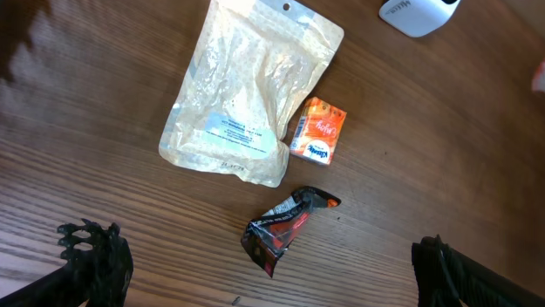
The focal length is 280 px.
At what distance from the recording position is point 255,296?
0.363m

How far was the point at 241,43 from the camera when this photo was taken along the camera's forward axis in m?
0.316

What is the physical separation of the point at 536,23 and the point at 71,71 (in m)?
0.799

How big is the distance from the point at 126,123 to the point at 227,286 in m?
0.225

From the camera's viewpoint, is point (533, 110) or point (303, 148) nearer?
point (303, 148)

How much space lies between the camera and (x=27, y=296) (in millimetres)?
61

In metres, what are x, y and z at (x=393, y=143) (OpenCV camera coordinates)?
(0.188, -0.016, 0.435)

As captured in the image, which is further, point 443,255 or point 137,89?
point 137,89

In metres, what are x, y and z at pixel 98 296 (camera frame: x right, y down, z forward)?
(-0.050, 0.041, 0.081)

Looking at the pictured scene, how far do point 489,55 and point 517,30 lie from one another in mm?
98

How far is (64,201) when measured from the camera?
28.3 cm

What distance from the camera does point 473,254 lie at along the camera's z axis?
51.9 centimetres

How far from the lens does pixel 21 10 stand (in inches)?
10.38

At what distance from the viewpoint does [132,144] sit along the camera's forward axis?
302 millimetres

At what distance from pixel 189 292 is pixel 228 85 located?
0.801 feet

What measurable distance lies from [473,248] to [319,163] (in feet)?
1.235

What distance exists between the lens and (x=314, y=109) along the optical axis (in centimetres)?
35.1

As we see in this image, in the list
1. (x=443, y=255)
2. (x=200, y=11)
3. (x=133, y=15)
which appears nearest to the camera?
(x=443, y=255)

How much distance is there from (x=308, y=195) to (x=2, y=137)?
31.9 centimetres

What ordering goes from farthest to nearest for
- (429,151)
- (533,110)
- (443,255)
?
1. (533,110)
2. (429,151)
3. (443,255)

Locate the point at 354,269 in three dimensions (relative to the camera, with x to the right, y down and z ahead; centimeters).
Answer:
(12.2, 17.2, 41.9)

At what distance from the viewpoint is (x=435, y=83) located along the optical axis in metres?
0.463

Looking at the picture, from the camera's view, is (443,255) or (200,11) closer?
(443,255)
